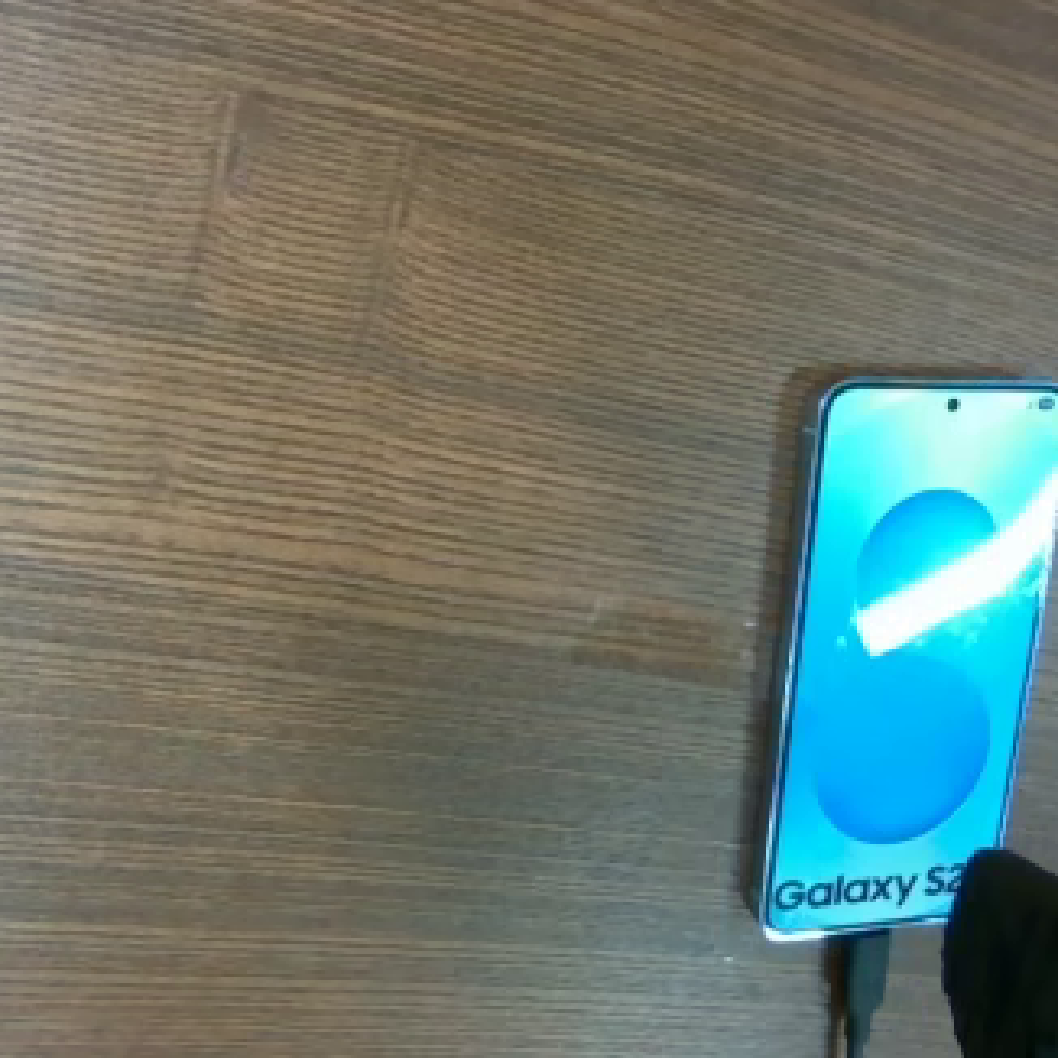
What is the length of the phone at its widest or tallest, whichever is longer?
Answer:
Approx. 14.4 centimetres
